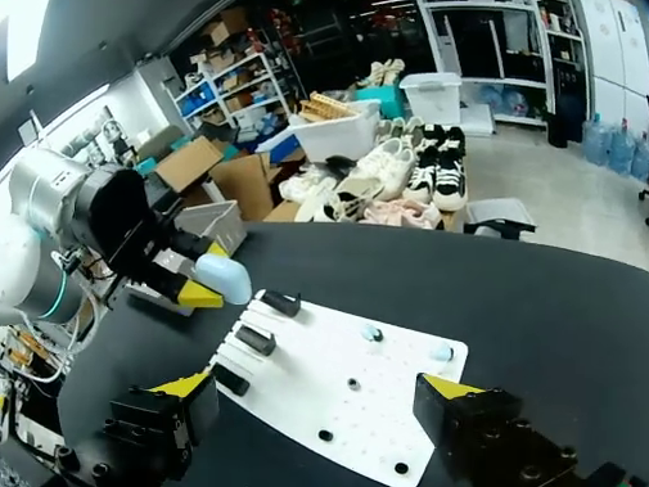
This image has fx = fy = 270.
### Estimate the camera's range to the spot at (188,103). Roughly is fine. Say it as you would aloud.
Three hundred ninety-six centimetres

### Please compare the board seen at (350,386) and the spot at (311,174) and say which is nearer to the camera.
The board seen at (350,386)

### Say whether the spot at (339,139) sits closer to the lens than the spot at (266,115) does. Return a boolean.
True

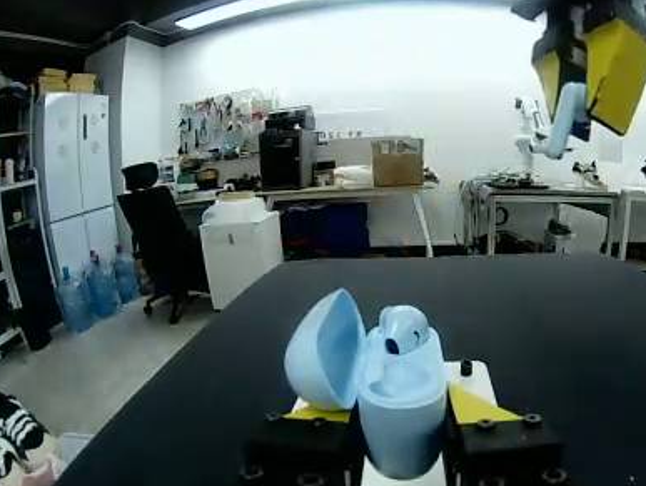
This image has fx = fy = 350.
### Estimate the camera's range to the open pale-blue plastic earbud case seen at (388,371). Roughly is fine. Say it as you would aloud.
Nine centimetres

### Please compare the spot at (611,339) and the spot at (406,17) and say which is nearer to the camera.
The spot at (611,339)

